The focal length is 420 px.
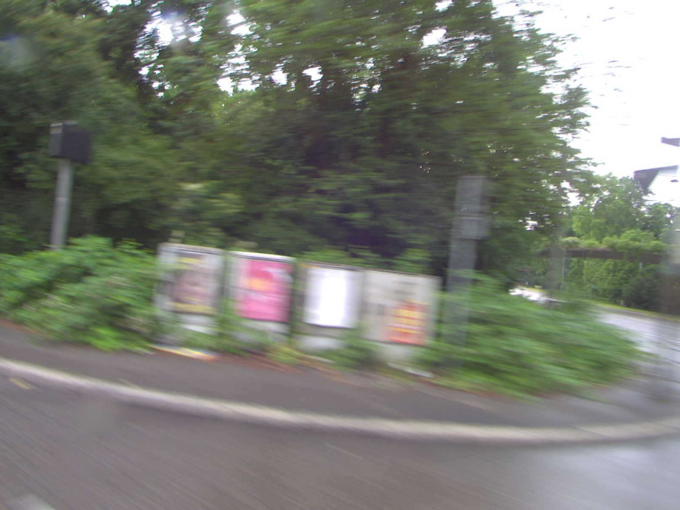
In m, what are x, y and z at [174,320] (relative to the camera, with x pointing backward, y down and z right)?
(-5.97, 0.91, -2.38)

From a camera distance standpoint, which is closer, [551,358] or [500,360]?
[500,360]

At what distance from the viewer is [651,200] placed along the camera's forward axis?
7.55 m

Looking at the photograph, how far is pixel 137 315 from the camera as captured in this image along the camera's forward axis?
5.46m

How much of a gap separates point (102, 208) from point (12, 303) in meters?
3.29

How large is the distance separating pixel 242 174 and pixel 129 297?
8039 mm

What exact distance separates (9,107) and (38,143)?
79cm

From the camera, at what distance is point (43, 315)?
18.2 ft

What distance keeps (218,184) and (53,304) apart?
4.72m

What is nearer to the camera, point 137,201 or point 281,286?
point 281,286

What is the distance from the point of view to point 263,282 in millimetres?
6259

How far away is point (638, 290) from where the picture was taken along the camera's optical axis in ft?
217

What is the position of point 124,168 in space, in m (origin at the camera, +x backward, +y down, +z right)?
(-8.93, -1.75, -4.57)

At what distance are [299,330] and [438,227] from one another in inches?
302

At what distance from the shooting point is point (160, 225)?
929 cm

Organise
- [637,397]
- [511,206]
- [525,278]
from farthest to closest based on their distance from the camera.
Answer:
[525,278] → [511,206] → [637,397]

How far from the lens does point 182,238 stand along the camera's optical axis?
30.0 feet

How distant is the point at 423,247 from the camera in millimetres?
10169

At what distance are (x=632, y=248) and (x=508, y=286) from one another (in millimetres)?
29076

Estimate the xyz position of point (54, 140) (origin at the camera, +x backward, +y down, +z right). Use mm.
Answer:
(-7118, -1863, -4821)

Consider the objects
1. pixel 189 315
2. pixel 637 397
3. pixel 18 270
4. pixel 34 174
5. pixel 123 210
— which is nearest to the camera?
pixel 189 315

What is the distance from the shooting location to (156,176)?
33.0 ft

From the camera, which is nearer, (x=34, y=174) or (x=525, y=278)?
(x=34, y=174)
